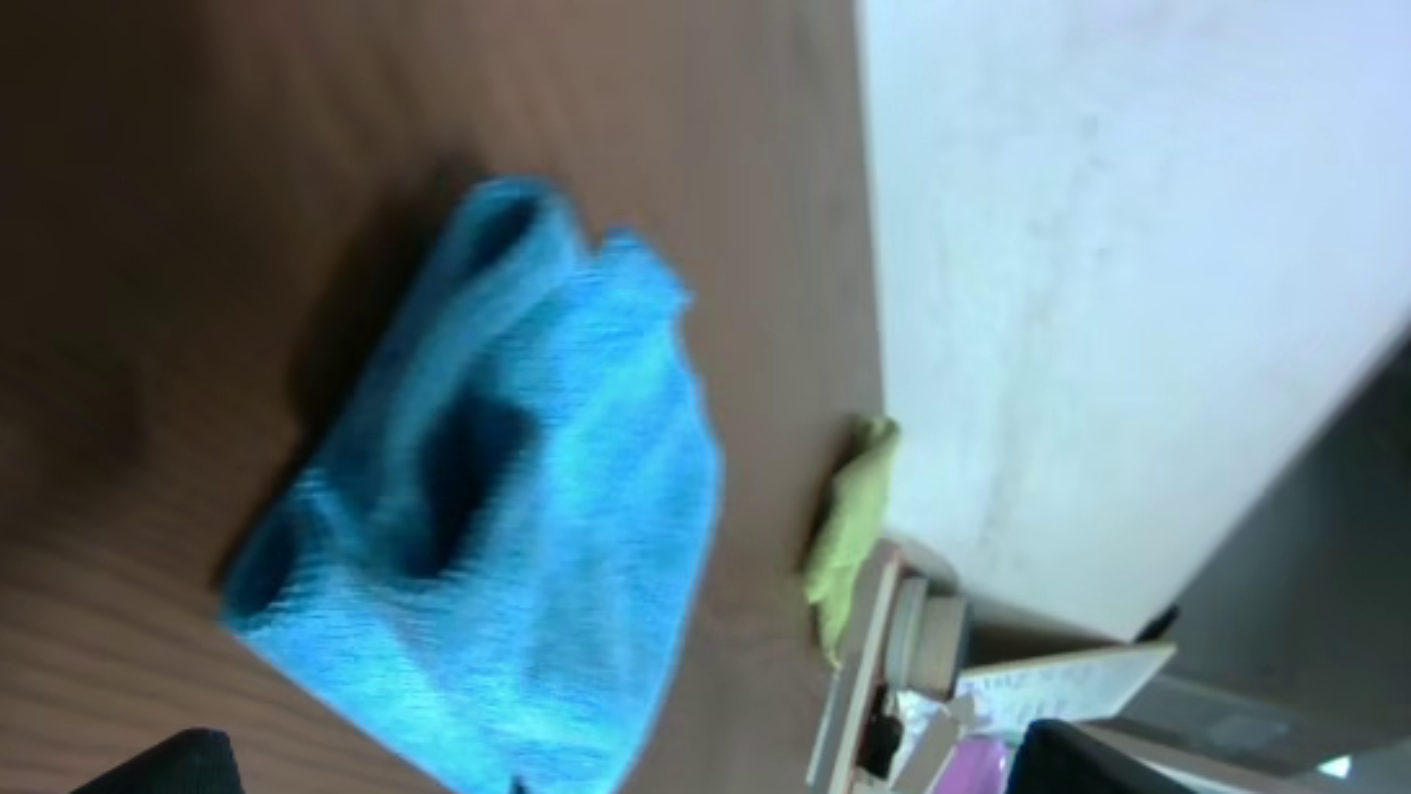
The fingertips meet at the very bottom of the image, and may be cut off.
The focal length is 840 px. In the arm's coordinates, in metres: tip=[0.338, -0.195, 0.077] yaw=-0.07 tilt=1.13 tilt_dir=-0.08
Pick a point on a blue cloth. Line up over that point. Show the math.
Blue cloth: at (466, 572)
Where the gripper would land: (88, 570)
Offset right in the picture ≈ 0.033 m
Offset up in the picture ≈ -0.006 m
Picture right, in the arm's axes = (cos(yaw), sin(yaw)) = (cos(-0.07), sin(-0.07)) = (0.998, -0.070)
Picture up, in the arm's axes = (-sin(yaw), cos(yaw)) = (0.070, 0.998)
Move = offset right · picture right + offset up · picture up = 0.033 · (0.998, -0.070) + (-0.006) · (0.070, 0.998) = (0.033, -0.008) m
Goal = tip + move = (0.338, -0.195) + (0.033, -0.008) = (0.371, -0.203) m
Distance to move = √(0.033² + (-0.008)²) = 0.034 m
Lined up before the move (within 0.02 m)? 0.034 ≥ 0.02, so no
